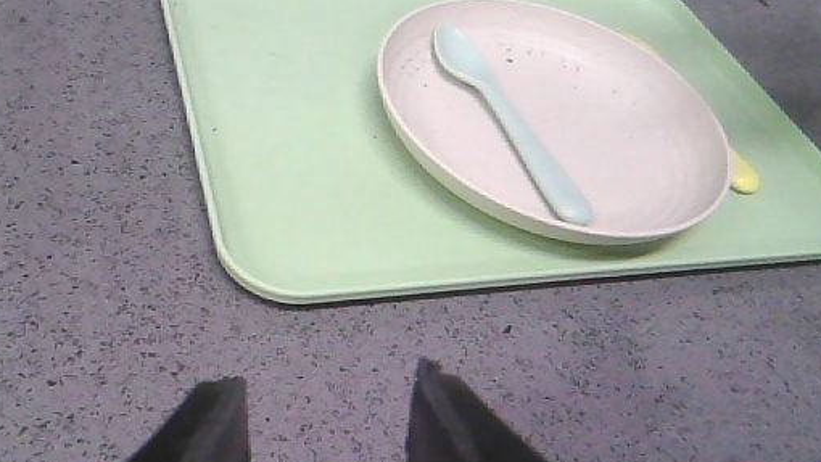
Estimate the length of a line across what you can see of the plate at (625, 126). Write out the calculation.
True span ~ 19.4 cm
Edges: (381, 49), (723, 196)
Apparent span = sqrt((723 - 381)**2 + (196 - 49)**2) = 372 px
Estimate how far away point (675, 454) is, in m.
0.330
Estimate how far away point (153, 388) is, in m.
0.301
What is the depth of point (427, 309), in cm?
35.5
